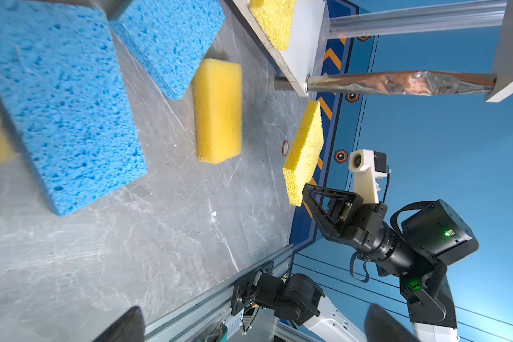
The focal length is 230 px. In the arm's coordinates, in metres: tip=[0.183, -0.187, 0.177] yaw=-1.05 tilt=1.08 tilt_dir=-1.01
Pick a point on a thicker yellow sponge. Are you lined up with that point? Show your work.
Thicker yellow sponge: pixel (217, 77)
Where the gripper would land if it went straight down: (46, 215)
Error right in the picture ≈ 0.178 m
Error up in the picture ≈ 0.086 m
Picture right, in the arm's axes = (cos(yaw), sin(yaw)) = (cos(-1.05), sin(-1.05)) = (0.498, -0.867)
Picture up, in the arm's axes = (-sin(yaw), cos(yaw)) = (0.867, 0.498)
Move = error right × picture right + error up × picture up = 0.178 × (0.498, -0.867) + 0.086 × (0.867, 0.498) = (0.163, -0.111) m
New position = tip + move = (0.183, -0.187) + (0.163, -0.111) = (0.346, -0.298) m
Distance to move = √(0.163² + (-0.111)²) = 0.197 m
Lined up (within 0.02 m)? 0.197 ≥ 0.02, so no
